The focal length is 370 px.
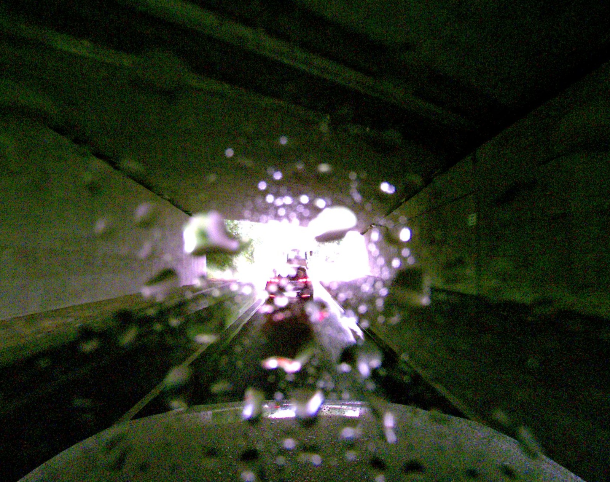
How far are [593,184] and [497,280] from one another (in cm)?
461

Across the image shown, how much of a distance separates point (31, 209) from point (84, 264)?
293 cm

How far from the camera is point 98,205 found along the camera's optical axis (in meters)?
13.8

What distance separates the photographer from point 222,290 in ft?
67.0

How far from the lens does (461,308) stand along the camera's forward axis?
408 inches

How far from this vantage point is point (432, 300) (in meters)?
12.4

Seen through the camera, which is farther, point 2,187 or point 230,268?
point 230,268

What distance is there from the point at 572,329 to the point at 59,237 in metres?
13.6

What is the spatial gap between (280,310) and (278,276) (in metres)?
1.11

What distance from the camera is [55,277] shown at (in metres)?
10.9

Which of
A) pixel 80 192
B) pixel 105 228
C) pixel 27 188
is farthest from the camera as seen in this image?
pixel 105 228

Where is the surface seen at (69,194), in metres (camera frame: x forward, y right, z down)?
(12.02, -7.88, -1.52)

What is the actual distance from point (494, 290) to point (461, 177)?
15.5 ft

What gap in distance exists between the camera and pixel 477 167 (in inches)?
538

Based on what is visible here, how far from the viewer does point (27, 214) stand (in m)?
10.00

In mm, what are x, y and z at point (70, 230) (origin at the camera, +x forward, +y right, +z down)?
(11852, -7797, -322)

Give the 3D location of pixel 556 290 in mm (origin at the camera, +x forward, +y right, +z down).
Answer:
(9551, 6283, 1245)

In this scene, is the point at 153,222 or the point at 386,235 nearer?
the point at 153,222

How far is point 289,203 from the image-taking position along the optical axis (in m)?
24.5

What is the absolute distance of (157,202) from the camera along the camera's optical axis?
65.2ft

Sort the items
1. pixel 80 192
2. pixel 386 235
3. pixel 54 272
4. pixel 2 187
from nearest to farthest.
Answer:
pixel 2 187, pixel 54 272, pixel 80 192, pixel 386 235

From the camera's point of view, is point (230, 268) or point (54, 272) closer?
point (54, 272)

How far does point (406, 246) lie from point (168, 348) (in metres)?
17.9
